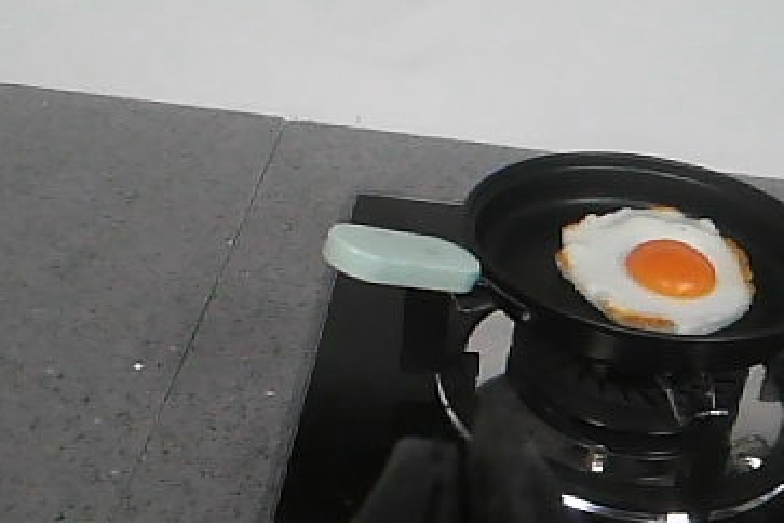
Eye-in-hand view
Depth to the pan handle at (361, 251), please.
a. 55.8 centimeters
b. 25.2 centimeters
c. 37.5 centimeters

c.

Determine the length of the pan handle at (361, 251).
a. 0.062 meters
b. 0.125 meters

a.

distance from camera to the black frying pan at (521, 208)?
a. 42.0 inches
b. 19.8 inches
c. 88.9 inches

b.

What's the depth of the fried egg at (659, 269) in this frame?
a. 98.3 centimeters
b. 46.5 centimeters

b.

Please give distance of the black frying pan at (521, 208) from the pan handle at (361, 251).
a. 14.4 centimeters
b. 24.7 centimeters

a.

